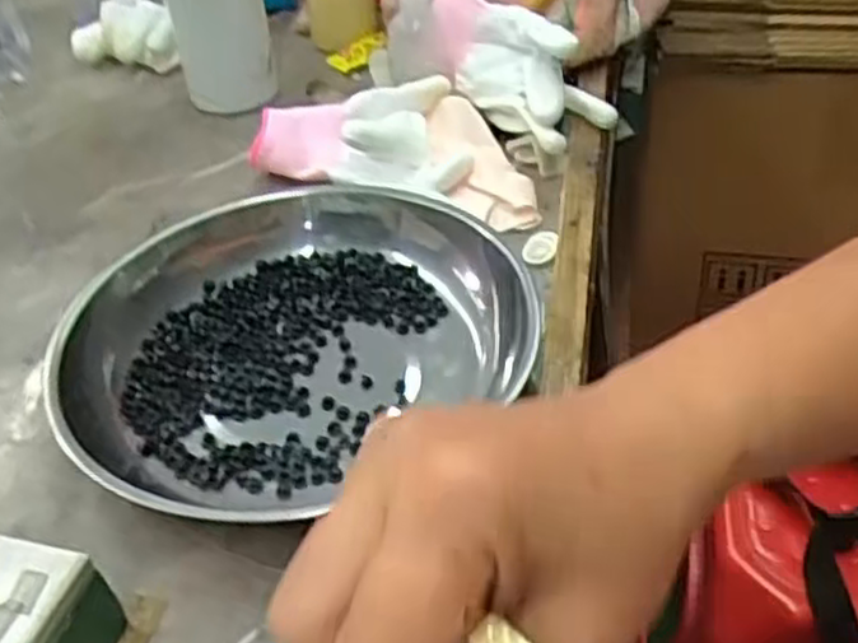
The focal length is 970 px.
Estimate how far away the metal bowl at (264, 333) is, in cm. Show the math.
Edge pixels: (83, 473), (485, 227)
Actual size ≈ 23.5 cm
Apparent size = sqrt((485 - 83)^2 + (473 - 227)^2) = 471 px
Depth = focal length * actual size / apparent size = 970 * 23.5 / 471 = 48.4 cm
